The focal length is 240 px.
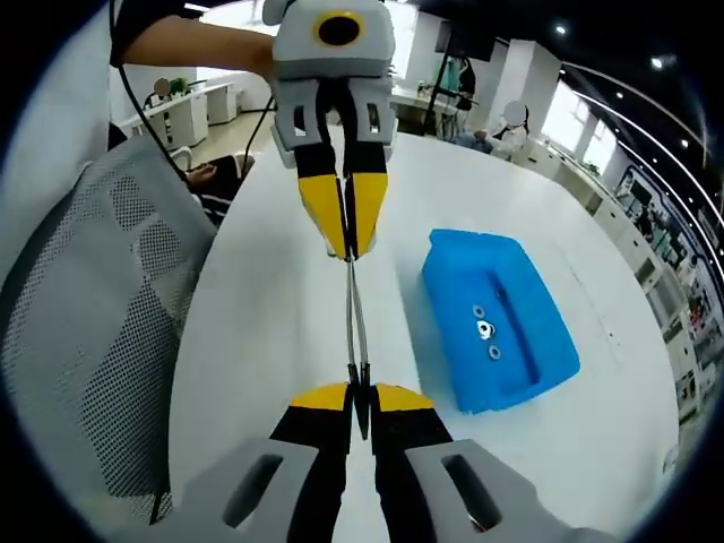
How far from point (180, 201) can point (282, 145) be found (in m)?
0.174

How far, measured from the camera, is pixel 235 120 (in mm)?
2917

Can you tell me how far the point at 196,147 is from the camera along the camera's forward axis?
6.967ft

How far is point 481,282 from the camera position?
25.5cm

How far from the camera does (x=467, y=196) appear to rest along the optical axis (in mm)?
401

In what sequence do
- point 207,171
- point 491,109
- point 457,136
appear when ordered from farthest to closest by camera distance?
point 491,109
point 457,136
point 207,171

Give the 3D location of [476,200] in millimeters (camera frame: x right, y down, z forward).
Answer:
(212, -143, 398)

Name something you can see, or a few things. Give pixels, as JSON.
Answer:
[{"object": "grey mesh chair", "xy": [85, 307]}]

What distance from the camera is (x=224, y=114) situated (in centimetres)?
266.5

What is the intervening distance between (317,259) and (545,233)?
453 mm

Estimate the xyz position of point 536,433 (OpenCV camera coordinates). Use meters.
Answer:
(0.164, 0.149, 0.144)

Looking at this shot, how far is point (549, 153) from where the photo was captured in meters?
2.068

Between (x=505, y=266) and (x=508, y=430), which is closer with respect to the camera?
(x=508, y=430)

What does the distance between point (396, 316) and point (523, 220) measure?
0.376 metres

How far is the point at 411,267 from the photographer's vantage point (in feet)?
0.839

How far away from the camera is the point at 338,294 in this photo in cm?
21.8

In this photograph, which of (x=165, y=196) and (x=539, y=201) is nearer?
(x=165, y=196)

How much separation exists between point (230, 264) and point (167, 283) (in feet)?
0.251
